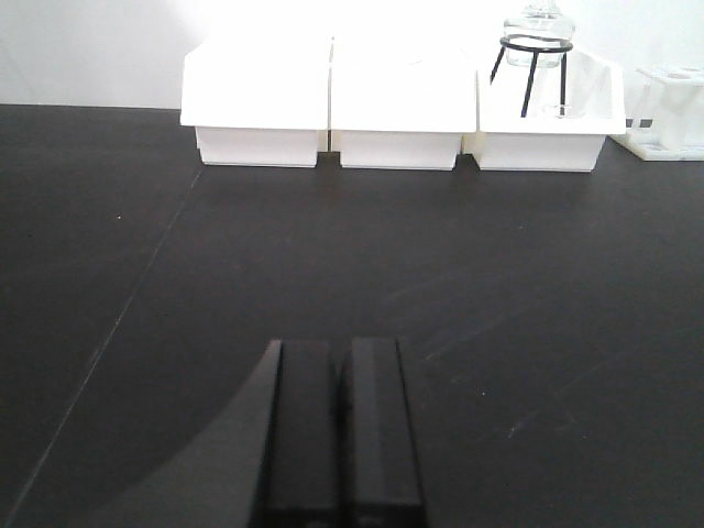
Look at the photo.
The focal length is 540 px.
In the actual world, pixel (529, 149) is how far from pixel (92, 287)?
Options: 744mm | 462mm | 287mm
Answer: 462mm
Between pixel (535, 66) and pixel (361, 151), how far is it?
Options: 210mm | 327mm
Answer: 210mm
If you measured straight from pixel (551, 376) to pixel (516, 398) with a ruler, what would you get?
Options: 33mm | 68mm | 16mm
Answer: 33mm
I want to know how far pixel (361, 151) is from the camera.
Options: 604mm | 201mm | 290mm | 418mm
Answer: 604mm
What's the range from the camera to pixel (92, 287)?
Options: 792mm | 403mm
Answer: 403mm
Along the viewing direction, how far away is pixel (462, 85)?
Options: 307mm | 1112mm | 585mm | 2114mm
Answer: 585mm
